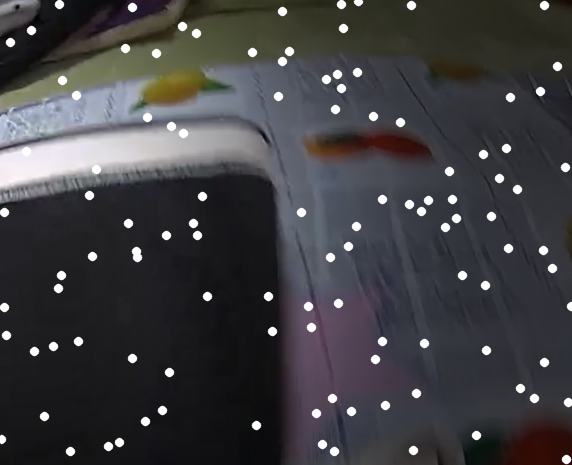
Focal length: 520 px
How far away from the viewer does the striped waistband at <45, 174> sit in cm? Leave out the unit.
21.9
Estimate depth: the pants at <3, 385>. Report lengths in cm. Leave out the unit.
15.0
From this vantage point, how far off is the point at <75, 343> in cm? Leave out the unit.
16.0
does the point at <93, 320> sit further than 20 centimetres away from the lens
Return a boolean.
False
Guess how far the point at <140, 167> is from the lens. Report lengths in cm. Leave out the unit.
21.0
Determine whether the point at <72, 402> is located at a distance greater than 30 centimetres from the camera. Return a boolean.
False
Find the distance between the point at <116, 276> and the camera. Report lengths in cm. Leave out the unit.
17.7
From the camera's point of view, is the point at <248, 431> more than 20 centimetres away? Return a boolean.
False
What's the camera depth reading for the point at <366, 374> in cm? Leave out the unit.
20.1
